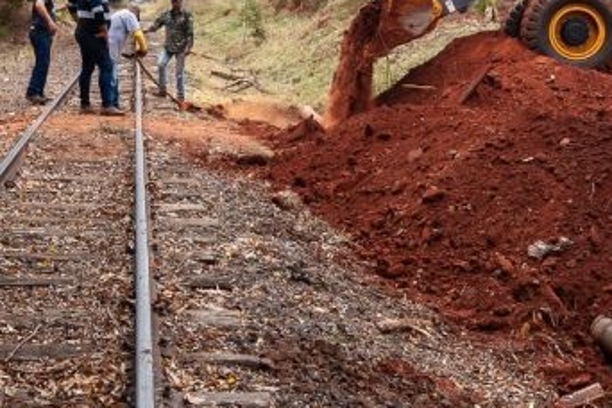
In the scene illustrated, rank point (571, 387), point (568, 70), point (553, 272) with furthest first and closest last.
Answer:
point (568, 70), point (553, 272), point (571, 387)

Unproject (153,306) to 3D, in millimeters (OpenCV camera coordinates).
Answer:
(-839, 558, 5290)

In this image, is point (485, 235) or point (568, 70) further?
point (568, 70)

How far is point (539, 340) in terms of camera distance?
586 centimetres

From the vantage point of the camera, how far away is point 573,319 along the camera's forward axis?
605cm

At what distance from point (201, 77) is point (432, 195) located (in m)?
14.1

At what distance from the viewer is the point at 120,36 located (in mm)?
13204

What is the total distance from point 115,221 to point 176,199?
857 millimetres

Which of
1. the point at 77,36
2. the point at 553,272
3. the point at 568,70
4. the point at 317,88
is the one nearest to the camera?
the point at 553,272

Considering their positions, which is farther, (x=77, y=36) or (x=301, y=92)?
(x=301, y=92)

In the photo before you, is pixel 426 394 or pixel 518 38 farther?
pixel 518 38

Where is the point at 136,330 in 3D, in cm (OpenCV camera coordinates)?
(-85, 63, 485)

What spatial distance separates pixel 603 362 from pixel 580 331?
0.29 metres

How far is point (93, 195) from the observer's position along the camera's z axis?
8.01 meters

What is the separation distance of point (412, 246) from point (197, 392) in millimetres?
3270

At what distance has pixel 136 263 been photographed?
5940 millimetres

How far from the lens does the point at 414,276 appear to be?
6865 millimetres

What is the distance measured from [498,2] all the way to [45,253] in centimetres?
1540

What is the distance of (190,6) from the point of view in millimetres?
48665

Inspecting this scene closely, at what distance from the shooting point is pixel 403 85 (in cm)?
1173

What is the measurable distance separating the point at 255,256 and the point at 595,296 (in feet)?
7.12

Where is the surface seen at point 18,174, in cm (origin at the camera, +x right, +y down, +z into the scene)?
(-258, -26, 850)

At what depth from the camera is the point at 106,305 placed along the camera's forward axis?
17.8ft
